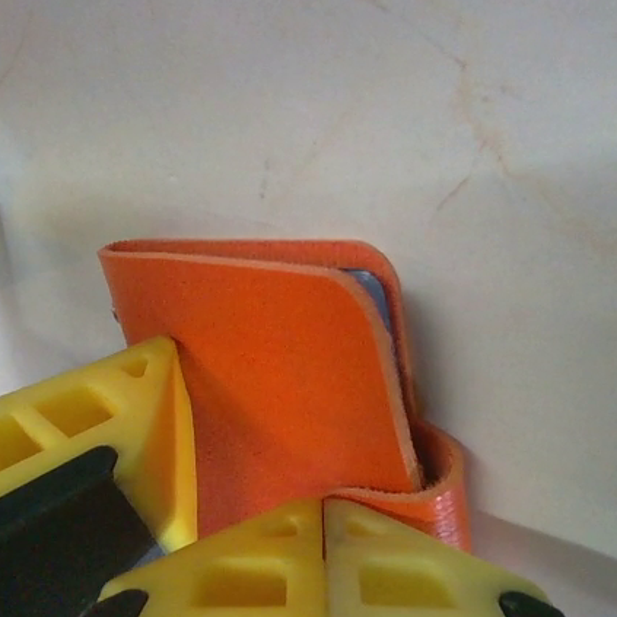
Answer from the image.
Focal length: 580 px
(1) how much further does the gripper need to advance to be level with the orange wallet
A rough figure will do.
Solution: 0.01 m
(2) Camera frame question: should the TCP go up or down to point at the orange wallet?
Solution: up
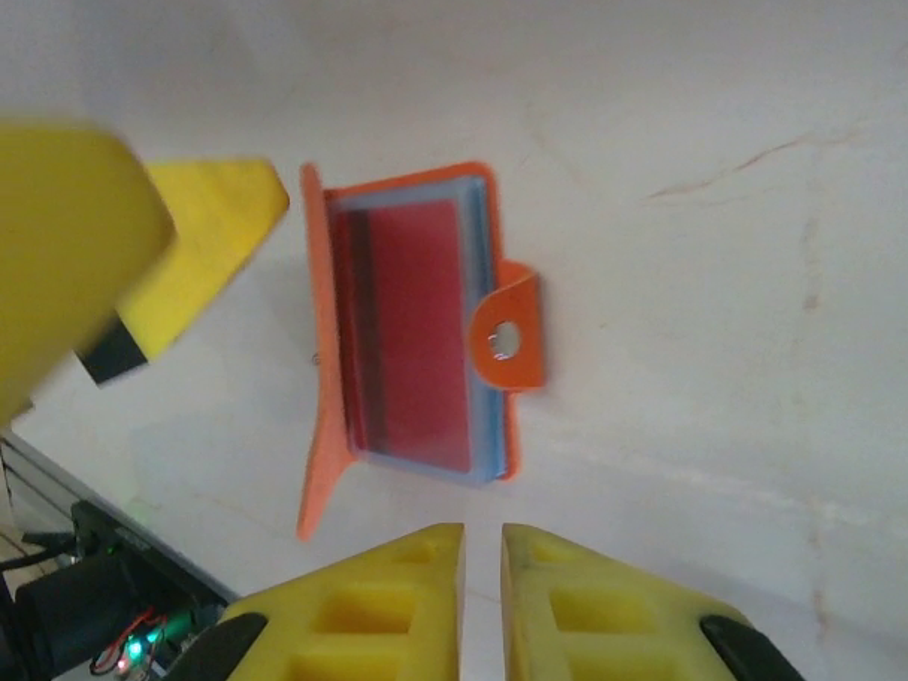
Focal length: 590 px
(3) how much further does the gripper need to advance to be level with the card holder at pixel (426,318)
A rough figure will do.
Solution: 0.11 m
